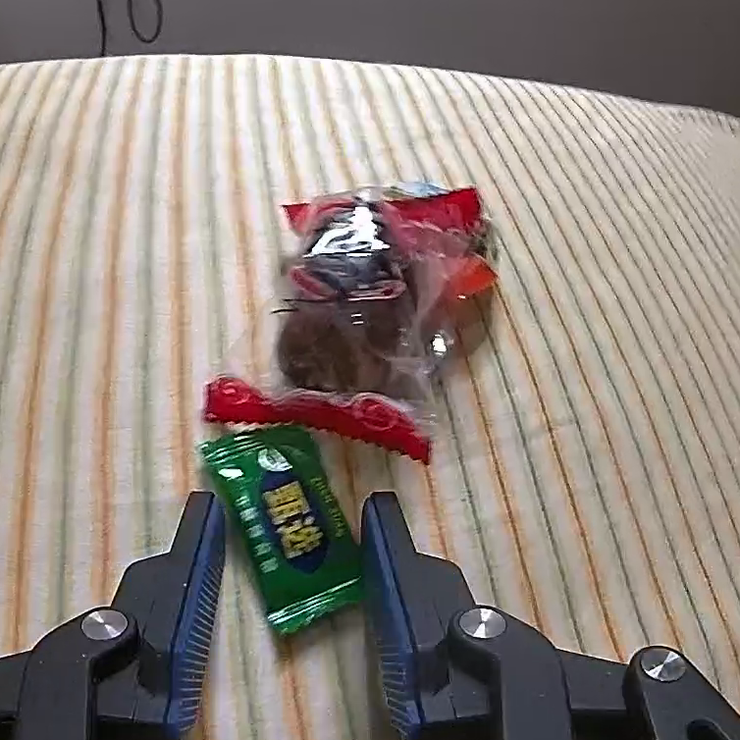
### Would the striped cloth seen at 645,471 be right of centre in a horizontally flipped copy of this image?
no

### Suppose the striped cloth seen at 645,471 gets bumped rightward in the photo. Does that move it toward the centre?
no

